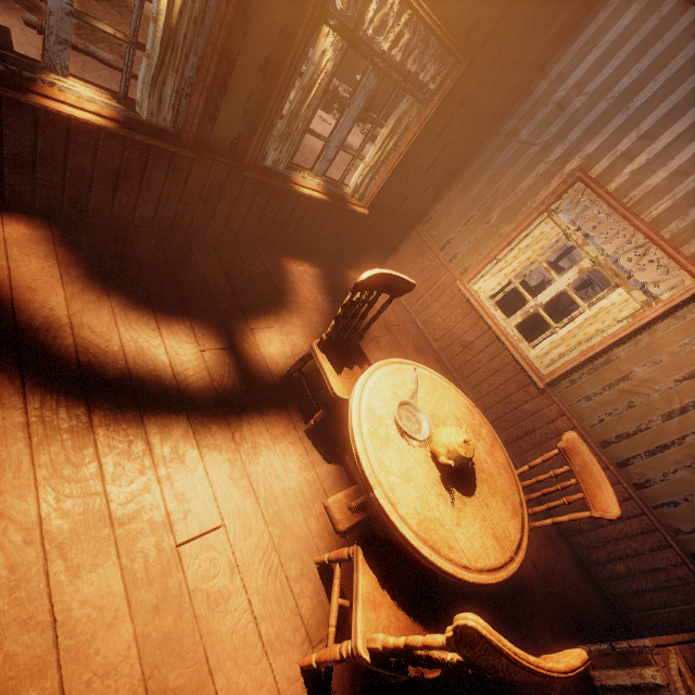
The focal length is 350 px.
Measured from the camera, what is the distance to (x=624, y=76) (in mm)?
3256

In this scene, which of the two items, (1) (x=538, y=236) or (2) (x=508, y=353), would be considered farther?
(2) (x=508, y=353)

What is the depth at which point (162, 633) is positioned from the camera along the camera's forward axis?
1.55 meters

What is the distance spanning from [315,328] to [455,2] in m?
2.90

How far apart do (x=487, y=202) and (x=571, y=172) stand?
88cm

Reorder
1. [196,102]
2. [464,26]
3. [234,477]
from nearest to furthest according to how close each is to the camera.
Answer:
[234,477], [196,102], [464,26]

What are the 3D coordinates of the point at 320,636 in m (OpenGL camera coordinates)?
(-0.14, -1.57, -1.89)

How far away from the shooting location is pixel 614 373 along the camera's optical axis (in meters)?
3.44

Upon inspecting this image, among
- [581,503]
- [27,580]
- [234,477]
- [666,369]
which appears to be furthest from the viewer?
[581,503]

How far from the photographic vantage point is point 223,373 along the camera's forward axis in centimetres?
258

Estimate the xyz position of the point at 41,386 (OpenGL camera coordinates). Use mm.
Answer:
(-1647, -208, -1872)

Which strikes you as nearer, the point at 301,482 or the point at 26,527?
the point at 26,527

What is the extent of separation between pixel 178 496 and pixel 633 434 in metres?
3.97

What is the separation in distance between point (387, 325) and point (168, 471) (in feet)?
10.00

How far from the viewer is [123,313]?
2.41m

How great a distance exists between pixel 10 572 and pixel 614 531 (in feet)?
15.2

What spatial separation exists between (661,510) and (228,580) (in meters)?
3.86

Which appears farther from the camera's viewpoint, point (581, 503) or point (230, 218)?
point (581, 503)

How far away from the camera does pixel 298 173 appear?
129 inches

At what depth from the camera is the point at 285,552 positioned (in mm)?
2051

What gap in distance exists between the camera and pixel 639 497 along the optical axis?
335 centimetres

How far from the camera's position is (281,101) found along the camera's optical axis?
2.66m

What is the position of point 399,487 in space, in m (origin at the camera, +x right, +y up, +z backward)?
(0.26, -0.71, -1.77)
